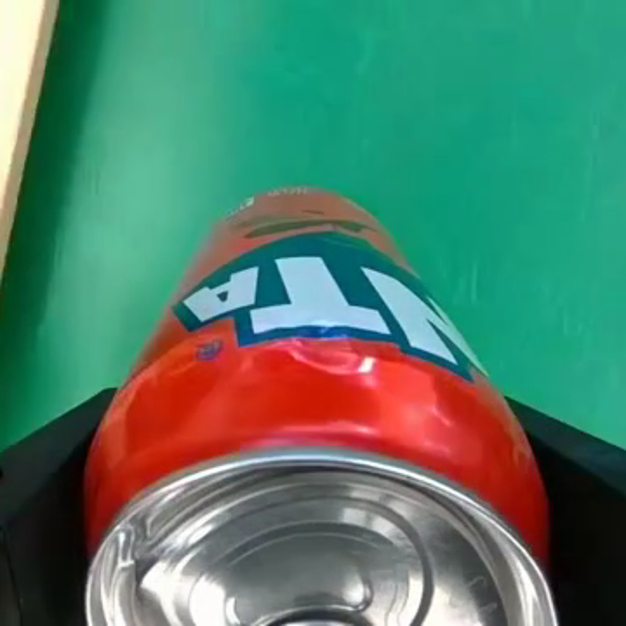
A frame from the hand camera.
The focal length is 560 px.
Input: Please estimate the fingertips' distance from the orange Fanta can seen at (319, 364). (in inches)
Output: My estimate: 1.9 in.
